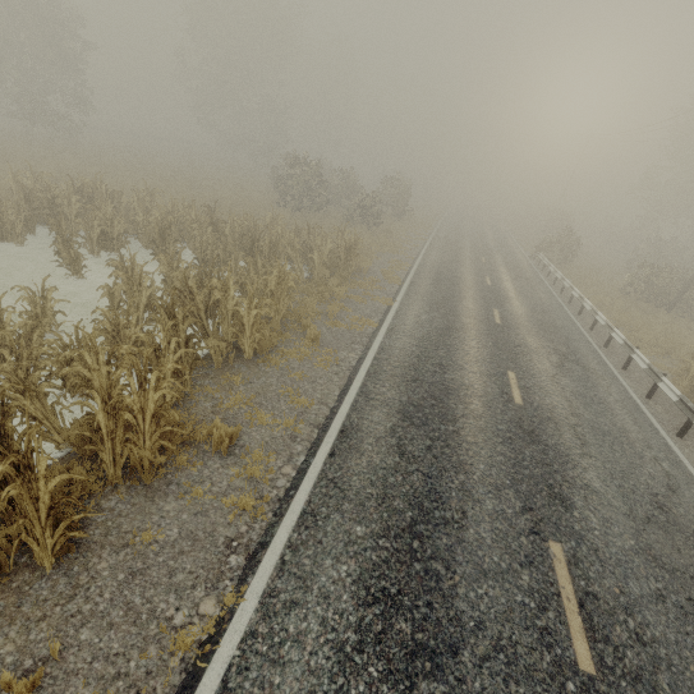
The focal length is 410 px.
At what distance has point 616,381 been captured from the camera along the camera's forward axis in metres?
12.5

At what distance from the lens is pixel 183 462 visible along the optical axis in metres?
5.99

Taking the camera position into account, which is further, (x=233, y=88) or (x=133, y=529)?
(x=233, y=88)

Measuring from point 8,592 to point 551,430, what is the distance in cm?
923

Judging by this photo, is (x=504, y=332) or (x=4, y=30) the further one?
(x=4, y=30)

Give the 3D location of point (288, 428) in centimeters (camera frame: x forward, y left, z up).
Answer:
(735, 108, -150)

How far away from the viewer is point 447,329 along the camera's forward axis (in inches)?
521

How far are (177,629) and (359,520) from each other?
2509mm

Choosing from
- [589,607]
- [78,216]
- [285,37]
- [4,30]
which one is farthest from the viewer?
[285,37]

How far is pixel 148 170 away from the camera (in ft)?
101

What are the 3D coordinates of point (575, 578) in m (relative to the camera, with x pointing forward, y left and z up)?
(5.41, -3.02, -3.07)

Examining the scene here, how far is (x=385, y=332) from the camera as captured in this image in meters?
12.1

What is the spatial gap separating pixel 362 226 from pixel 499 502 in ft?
77.2

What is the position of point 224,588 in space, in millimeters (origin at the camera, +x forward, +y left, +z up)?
(4472, 1395, -2745)

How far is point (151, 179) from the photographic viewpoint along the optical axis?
2627cm

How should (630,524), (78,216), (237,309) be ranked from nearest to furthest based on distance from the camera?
(630,524), (237,309), (78,216)

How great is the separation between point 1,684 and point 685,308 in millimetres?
30231

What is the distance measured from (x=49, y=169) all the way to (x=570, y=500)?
2980 cm

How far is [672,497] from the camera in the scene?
7.68 m

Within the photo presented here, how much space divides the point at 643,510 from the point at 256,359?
792 centimetres

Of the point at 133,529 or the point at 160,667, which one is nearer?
the point at 160,667

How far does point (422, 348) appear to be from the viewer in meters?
11.5

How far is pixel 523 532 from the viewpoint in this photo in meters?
5.95
